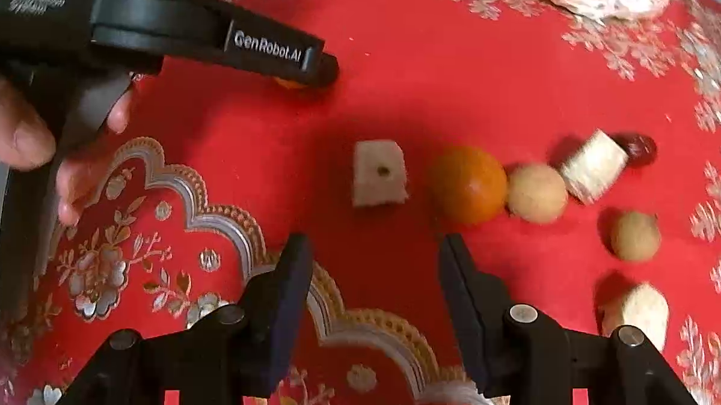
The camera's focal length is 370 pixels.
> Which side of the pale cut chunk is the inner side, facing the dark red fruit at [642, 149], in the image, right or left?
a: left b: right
b: right
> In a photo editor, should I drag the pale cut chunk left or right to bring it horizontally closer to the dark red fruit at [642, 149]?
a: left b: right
b: right
